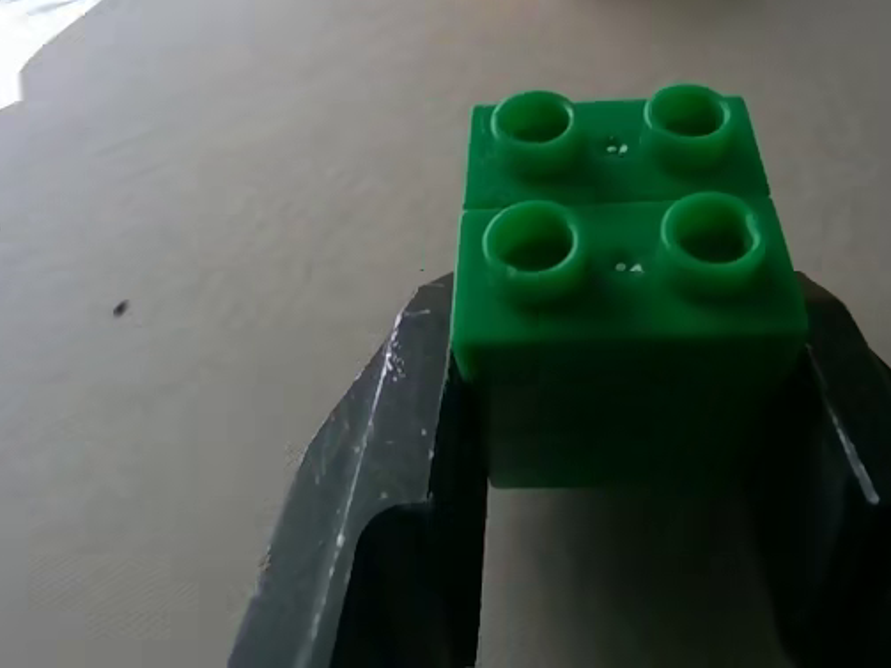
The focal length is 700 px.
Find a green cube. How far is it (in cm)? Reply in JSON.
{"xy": [631, 314], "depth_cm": 6.5}
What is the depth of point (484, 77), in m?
0.145
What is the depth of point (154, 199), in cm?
13.5
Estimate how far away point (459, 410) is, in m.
0.066
